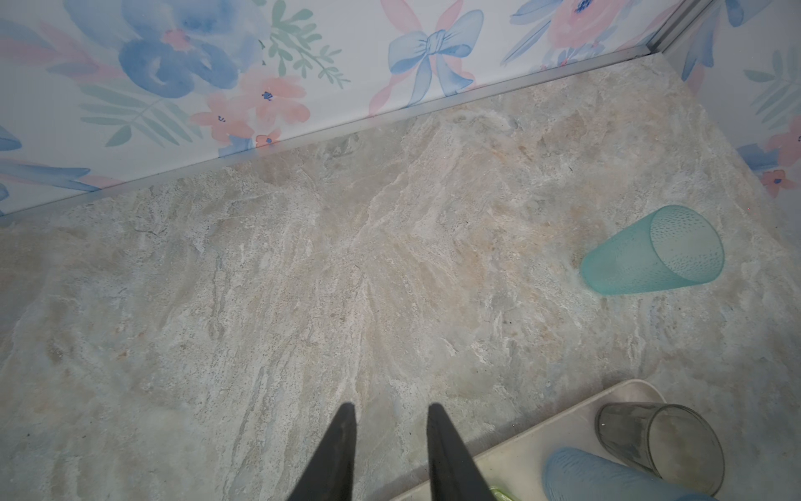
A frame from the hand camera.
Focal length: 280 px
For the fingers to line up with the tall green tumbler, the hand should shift 27.6 cm right.
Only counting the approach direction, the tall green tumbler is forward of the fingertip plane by 19.3 cm.
